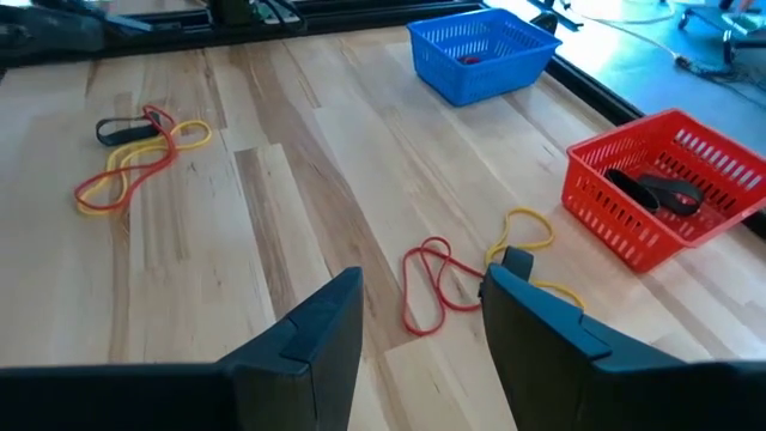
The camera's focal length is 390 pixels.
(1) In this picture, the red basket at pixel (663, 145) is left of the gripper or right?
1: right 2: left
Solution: 1: right
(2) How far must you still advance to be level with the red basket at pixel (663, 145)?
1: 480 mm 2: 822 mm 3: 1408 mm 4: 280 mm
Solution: 4: 280 mm
